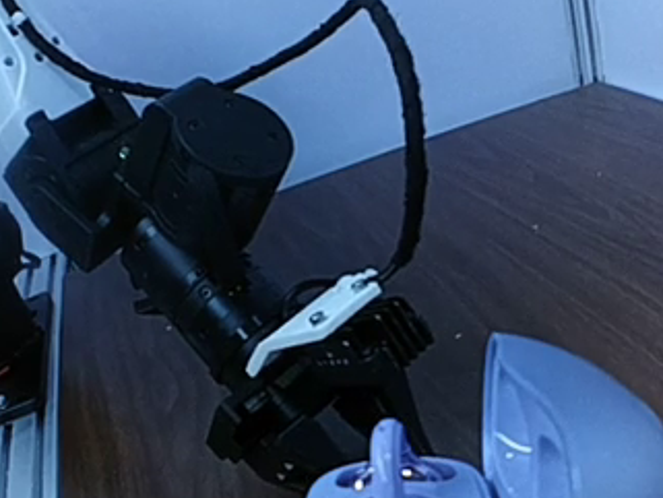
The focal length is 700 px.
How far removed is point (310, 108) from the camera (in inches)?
31.65

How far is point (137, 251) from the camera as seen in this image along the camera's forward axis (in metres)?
0.347

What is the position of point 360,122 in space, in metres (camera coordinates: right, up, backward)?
(0.034, 0.150, -0.824)

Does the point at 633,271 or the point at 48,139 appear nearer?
the point at 48,139

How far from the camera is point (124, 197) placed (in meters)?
0.332

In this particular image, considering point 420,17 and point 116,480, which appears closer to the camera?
point 116,480

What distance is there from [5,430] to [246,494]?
23.4 cm

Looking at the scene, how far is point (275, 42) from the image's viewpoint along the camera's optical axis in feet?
2.526

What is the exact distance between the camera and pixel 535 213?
585 mm

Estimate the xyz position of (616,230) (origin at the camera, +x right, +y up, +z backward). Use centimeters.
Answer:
(22.8, 1.5, -53.0)

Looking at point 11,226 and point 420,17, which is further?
point 420,17

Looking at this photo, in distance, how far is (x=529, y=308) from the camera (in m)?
0.469

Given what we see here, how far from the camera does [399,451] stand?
0.320ft

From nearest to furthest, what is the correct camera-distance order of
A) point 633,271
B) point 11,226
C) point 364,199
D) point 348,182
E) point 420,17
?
1. point 633,271
2. point 11,226
3. point 364,199
4. point 348,182
5. point 420,17

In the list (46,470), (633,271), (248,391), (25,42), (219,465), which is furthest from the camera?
(633,271)

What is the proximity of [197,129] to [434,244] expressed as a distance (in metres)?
0.323

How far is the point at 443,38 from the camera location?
0.832 meters

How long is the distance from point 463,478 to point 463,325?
0.388 meters

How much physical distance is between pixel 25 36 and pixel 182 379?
267 mm

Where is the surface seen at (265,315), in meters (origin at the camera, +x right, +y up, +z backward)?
(-0.032, -0.032, -0.337)

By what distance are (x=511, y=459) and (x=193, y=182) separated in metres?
0.235

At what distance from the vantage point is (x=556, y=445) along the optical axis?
0.073 metres

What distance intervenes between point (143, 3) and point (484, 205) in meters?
0.418
